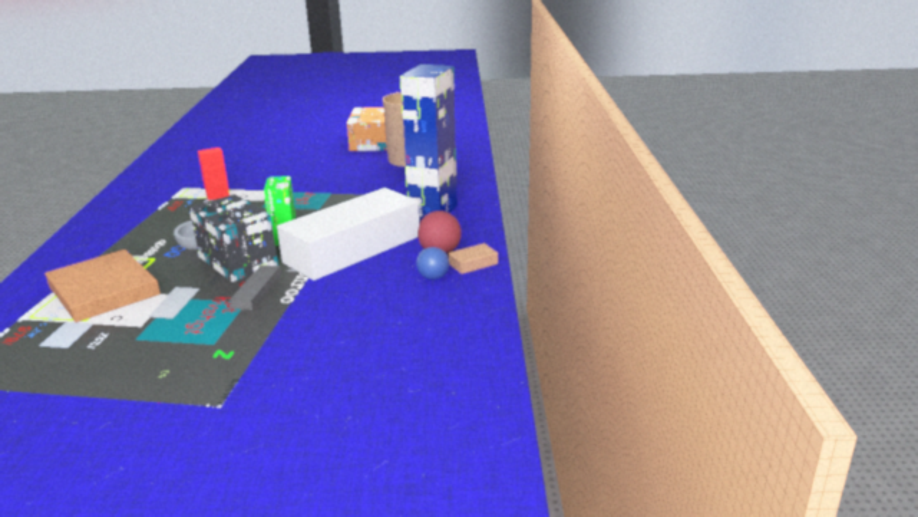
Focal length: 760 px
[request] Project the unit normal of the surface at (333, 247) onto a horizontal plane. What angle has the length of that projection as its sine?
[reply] 90°
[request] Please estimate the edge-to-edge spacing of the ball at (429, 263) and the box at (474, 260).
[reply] 0.6 inches
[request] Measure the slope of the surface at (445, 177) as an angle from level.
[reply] 90°
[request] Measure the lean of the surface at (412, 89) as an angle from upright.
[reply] 0°
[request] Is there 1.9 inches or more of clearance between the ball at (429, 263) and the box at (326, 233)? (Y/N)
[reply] Y
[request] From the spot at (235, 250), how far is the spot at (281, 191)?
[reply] 4.3 inches
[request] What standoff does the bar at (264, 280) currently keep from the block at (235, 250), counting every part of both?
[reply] 0.2 inches
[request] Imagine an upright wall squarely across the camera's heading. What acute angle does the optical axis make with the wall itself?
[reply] 63°
